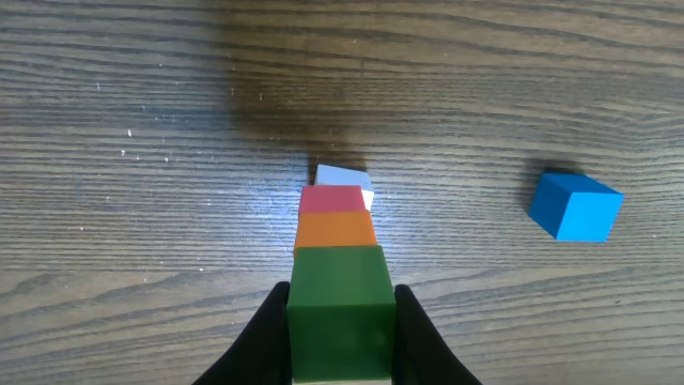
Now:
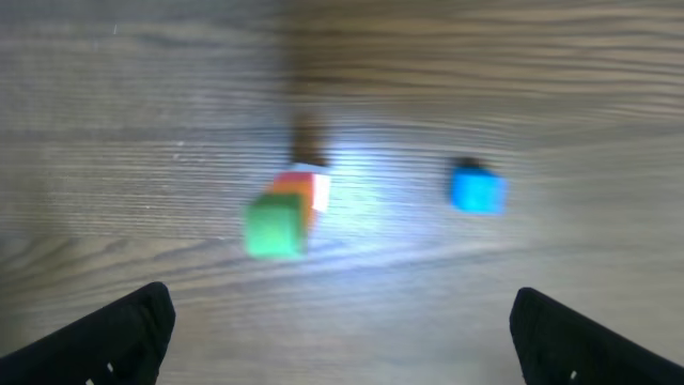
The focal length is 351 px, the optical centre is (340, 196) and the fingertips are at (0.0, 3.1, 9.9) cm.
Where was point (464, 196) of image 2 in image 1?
[565, 218]
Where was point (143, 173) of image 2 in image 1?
[69, 178]
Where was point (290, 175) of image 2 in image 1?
[326, 194]
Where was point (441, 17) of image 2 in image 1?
out of view
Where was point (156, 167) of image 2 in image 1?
[90, 169]
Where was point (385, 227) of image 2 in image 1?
[441, 251]
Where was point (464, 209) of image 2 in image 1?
[556, 232]
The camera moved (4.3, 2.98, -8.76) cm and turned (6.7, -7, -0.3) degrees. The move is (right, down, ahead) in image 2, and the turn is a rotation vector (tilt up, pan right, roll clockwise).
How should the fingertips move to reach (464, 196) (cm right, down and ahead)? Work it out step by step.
Match in image 1: (565, 218)
Lens distortion: small
With the camera's turn undone = (565, 218) rotated by (-6.7, 7, 0.3) degrees = (635, 265)
Parallax in x = 635 − 464 = 171 px
Pixels from centre = 635 − 340 = 295 px
Depth = (focal length × move right − pixels from centre × move ahead) ÷ parallax = (351 × 4.3 − 295 × (-8.76)) ÷ 171 = (1509.3 − (-2584.2)) ÷ 171 = 4093.5 ÷ 171 = 23.9 cm
Right of the camera = (x − centre x) × depth ÷ focal length = (464 − 340) × 23.9 ÷ 351 = 8.4 cm
Down from the camera = (y − centre y) × depth ÷ focal length = (196 − 196) × 23.9 ÷ 351 = 0.0 cm
From the fingertips = (right, down, depth) − fingertips = (8.4, 0.0, 23.9) − (0.0, 3.1, 9.9) = (8.4, -3.1, 14.0) cm
Is that point where the fingertips would close? no
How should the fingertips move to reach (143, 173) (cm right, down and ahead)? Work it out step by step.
Match in image 1: (69, 178)
Lens distortion: small
With the camera's turn undone = (69, 178) rotated by (-6.7, 7, 0.3) degrees = (132, 218)
Parallax in y = 218 − 173 = 45 px
Pixels from centre = 218 − 196 = 22 px
Depth = (focal length × move down − pixels from centre × move ahead) ÷ parallax = (351 × 2.98 − 22 × (-8.76)) ÷ 45 = (1045.98 − (-192.72)) ÷ 45 = 1238.7 ÷ 45 = 27.5 cm
Right of the camera = (x − centre x) × depth ÷ focal length = (143 − 340) × 27.5 ÷ 351 = -15.4 cm
Down from the camera = (y − centre y) × depth ÷ focal length = (173 − 196) × 27.5 ÷ 351 = -1.8 cm
From the fingertips = (right, down, depth) − fingertips = (-15.4, -1.8, 27.5) − (0.0, 3.1, 9.9) = (-15.4, -4.9, 17.6) cm
Is that point where the fingertips would close? no
